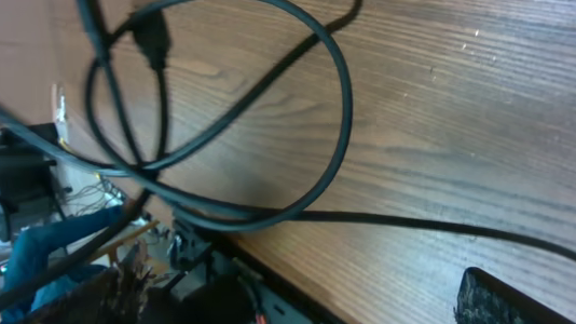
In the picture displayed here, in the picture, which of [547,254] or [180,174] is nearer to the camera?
[547,254]

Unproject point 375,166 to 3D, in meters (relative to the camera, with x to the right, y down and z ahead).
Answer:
(0.073, 0.004, 0.287)

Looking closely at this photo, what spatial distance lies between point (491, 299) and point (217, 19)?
1.190 feet

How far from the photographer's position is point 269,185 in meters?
0.377

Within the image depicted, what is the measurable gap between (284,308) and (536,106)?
0.957ft

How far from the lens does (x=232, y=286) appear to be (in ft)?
1.249

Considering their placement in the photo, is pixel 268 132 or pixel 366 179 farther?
pixel 268 132

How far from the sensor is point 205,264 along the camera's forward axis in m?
0.438

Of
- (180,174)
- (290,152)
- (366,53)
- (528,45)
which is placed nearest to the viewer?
(528,45)

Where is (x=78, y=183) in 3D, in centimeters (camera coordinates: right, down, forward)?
(-185.8, 18.5, 318.1)

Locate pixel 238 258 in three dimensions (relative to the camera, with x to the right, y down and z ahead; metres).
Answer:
(-0.056, 0.112, 0.411)

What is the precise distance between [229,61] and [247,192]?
0.479 ft

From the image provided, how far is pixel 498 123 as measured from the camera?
0.221 metres

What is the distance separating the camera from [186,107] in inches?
17.36

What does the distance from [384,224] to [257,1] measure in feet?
0.767

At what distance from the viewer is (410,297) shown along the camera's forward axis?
296mm

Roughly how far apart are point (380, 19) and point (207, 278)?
351 millimetres

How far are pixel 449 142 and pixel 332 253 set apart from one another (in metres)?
0.158

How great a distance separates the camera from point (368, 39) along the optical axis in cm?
26.5

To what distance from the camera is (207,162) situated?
0.440 m

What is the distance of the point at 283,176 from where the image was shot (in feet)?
1.179

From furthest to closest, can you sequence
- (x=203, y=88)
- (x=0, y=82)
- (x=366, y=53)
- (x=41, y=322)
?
1. (x=0, y=82)
2. (x=203, y=88)
3. (x=366, y=53)
4. (x=41, y=322)

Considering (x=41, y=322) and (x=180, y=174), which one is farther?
(x=180, y=174)
